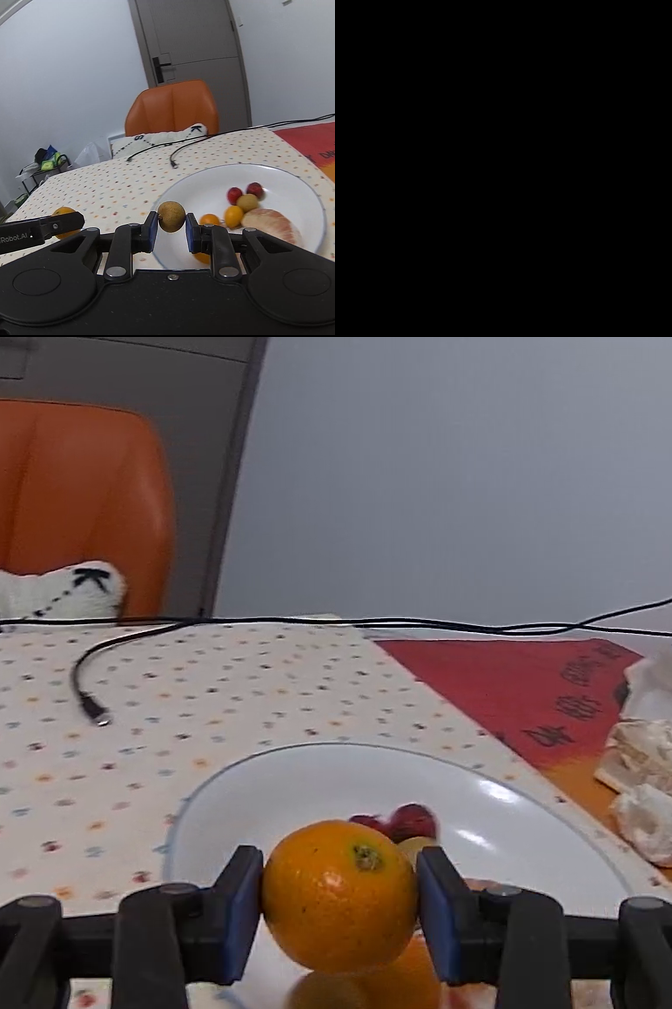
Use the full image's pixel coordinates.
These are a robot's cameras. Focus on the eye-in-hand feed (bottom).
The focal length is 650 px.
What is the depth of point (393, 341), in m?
1.197
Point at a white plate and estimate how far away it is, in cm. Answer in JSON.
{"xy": [523, 815], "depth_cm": 32.5}
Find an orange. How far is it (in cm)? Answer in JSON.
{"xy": [337, 895], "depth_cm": 12.9}
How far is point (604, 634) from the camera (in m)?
0.889
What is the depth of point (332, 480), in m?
1.398
